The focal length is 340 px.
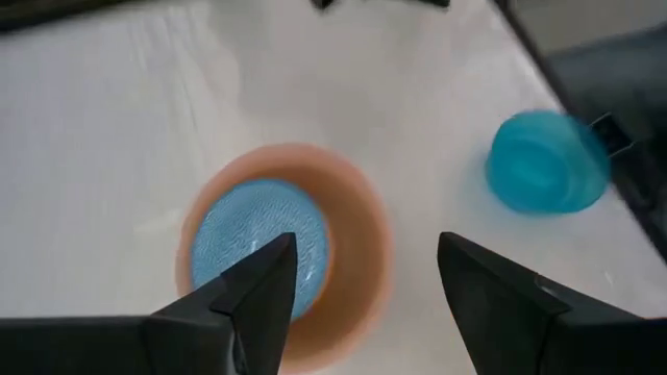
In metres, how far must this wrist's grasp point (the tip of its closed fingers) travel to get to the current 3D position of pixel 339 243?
0.19

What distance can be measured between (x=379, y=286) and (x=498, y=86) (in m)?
0.32

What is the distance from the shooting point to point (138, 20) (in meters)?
0.47

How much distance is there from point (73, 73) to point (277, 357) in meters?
0.53

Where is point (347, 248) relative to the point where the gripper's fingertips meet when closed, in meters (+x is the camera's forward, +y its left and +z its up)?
(0.179, 0.001, -0.031)

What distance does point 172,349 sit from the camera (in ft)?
0.14

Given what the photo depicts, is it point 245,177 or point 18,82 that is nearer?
point 245,177

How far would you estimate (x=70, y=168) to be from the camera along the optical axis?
1.298ft

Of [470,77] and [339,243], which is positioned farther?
[470,77]

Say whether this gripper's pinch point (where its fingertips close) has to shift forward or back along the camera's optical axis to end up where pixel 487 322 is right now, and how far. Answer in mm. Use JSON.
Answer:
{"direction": "back", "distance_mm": 31}

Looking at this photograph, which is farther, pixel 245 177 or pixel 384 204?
pixel 384 204

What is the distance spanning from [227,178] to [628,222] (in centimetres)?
41.8

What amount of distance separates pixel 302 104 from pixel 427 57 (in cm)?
17.9

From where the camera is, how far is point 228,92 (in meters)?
0.43

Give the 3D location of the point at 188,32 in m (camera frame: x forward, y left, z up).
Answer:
(0.465, 0.206, 0.219)

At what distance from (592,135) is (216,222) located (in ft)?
1.32

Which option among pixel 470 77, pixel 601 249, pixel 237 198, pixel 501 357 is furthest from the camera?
pixel 470 77

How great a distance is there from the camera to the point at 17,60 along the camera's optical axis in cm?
45.2

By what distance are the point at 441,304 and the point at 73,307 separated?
0.37 meters

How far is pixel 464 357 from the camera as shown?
317mm

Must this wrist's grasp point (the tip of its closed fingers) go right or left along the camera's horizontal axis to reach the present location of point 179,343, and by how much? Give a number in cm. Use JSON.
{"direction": "left", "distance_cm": 3.0}

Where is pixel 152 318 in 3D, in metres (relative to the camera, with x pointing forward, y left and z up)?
(0.038, 0.021, -0.015)

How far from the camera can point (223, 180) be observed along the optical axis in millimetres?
287

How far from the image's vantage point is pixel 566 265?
346 millimetres

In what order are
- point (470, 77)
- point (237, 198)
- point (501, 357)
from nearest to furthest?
point (501, 357) → point (237, 198) → point (470, 77)

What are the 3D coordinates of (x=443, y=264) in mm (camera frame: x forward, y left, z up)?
(103, -33, -23)

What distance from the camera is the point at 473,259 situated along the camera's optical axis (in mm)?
84
